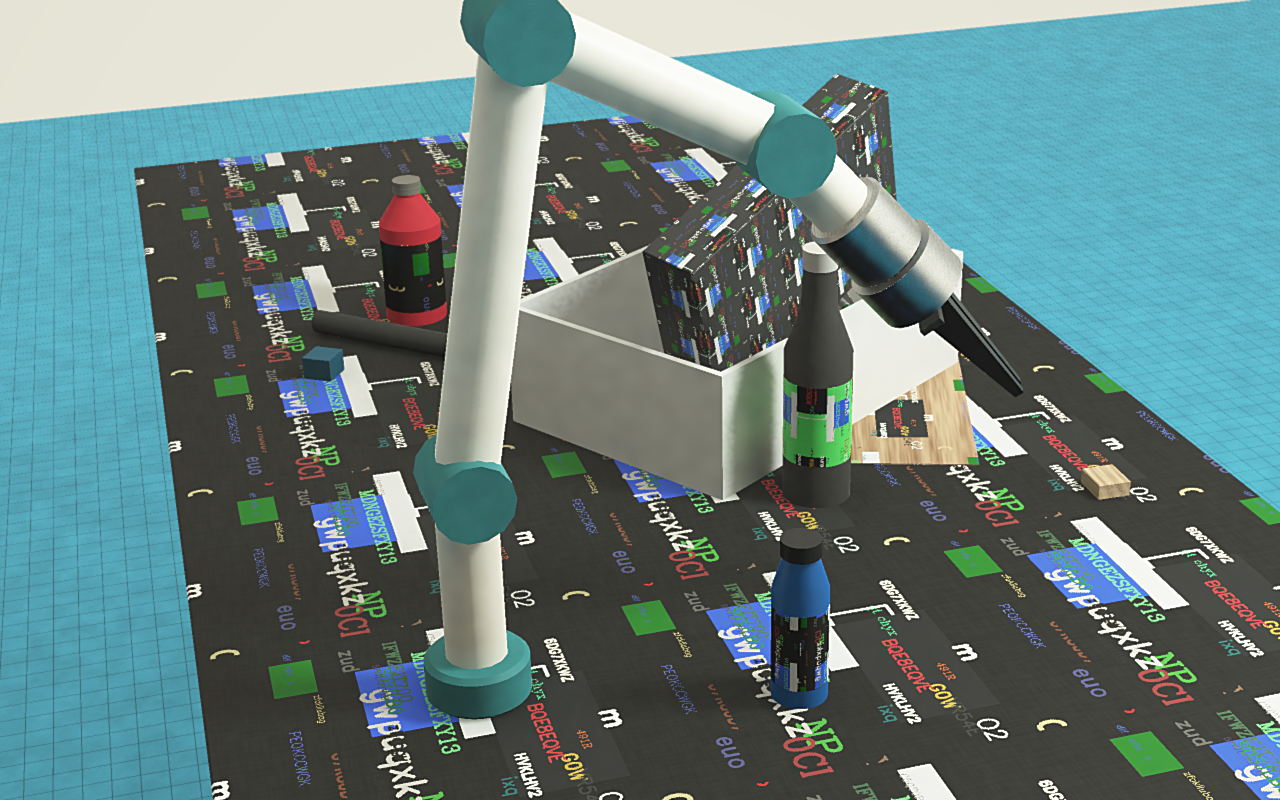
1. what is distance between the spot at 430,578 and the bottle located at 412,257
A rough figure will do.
2 ft
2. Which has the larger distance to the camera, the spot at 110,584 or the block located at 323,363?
the spot at 110,584
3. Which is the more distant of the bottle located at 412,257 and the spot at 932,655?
the bottle located at 412,257
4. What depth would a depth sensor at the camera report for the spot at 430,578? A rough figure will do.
5 ft
